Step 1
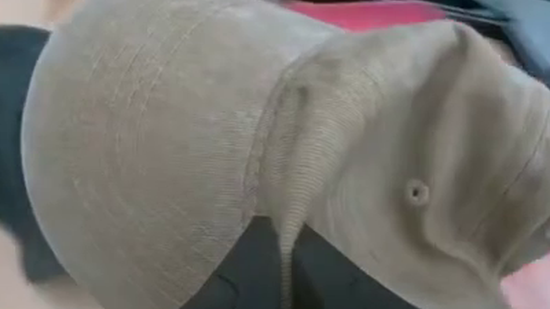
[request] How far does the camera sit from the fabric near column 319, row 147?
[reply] 10.8 centimeters, roughly.
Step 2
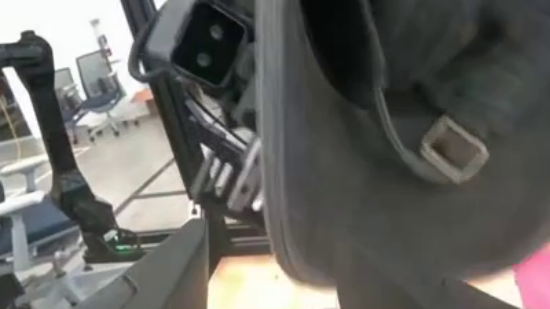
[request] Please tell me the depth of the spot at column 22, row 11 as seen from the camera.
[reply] 398.9 centimeters, roughly.
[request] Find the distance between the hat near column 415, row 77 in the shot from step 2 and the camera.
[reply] Maybe 19.4 centimeters.
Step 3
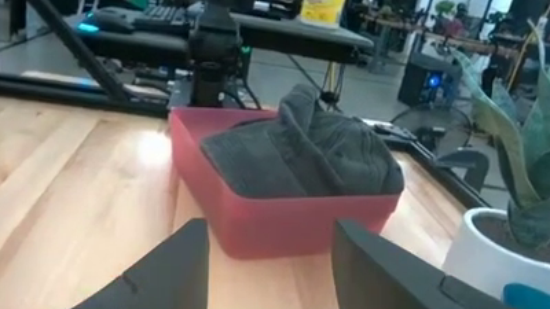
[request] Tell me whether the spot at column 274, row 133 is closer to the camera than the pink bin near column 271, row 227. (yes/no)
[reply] No.
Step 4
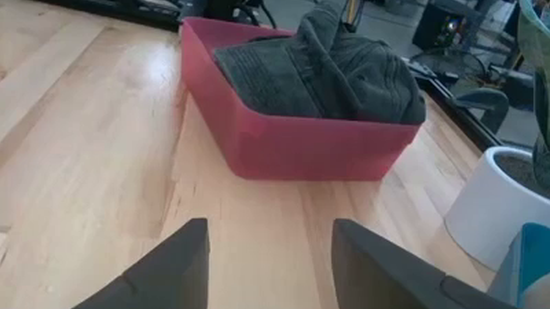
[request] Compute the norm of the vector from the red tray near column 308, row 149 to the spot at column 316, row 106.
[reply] 4.4 centimeters or so.
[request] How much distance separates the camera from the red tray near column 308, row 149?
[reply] Approximately 39.4 centimeters.
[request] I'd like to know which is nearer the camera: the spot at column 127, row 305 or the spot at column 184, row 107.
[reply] The spot at column 127, row 305 is closest.
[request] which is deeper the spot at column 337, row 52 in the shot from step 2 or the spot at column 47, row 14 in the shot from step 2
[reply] I think the spot at column 47, row 14 in the shot from step 2.
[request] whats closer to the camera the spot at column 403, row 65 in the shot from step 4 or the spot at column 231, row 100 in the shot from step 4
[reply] The spot at column 231, row 100 in the shot from step 4, by the look of it.
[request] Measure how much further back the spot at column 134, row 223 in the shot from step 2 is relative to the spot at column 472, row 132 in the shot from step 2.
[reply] 280.0 centimeters.
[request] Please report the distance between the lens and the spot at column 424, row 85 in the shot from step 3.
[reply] It's roughly 523.7 centimeters from the lens.
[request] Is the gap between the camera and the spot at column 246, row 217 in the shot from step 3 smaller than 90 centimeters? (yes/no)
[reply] Yes.
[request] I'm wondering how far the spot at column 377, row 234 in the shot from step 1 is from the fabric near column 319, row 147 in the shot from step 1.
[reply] 3.6 centimeters
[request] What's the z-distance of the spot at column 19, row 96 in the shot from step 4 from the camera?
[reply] About 40.5 centimeters from the camera.
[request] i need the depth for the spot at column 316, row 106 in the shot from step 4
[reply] I'd say 41.2 centimeters.
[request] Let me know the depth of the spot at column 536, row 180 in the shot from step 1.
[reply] About 13.9 centimeters from the camera.
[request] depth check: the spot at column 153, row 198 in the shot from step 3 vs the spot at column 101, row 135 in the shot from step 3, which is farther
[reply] It's the spot at column 101, row 135 in the shot from step 3.
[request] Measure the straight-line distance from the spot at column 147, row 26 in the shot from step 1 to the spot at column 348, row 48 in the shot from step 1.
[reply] Around 6.0 centimeters, point to point.
